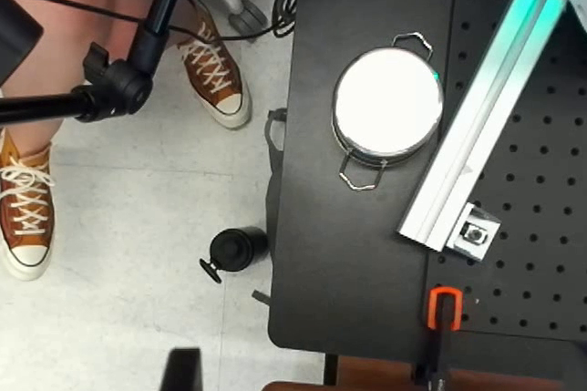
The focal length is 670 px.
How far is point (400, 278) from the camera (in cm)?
63.0
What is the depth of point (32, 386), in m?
1.578
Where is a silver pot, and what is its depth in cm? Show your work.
Position in the image: (389, 96)
Opposite edges: (332, 118), (442, 104)
Apparent size = sqrt((442 - 332)^2 + (118 - 104)^2) = 111 px
Real size: about 8.5 cm
Depth = focal length * real size / apparent size = 670 * 8.5 / 111 = 51.3 cm
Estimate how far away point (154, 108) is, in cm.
147.6
